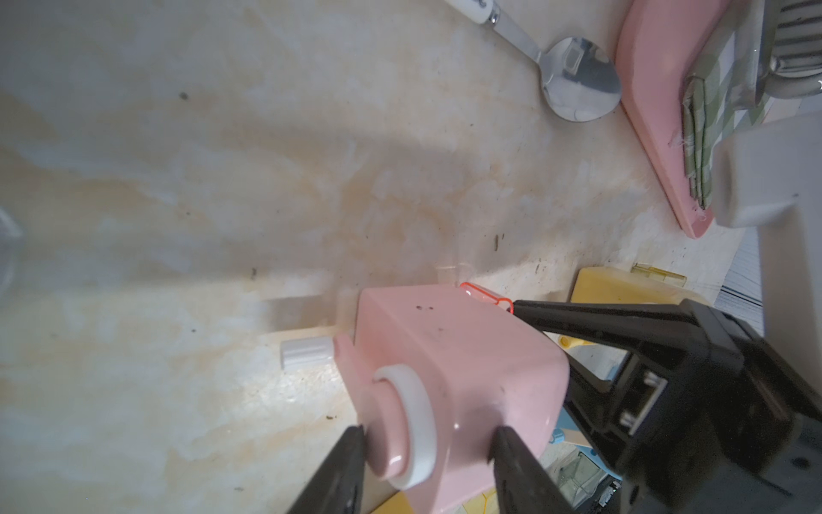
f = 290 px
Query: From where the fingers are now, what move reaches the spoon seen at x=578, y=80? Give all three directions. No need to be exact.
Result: Right: 9 cm, up: 10 cm, forward: 12 cm.
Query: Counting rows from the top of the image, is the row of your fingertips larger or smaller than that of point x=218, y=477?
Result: Smaller.
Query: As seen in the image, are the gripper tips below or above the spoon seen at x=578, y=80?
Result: Below.
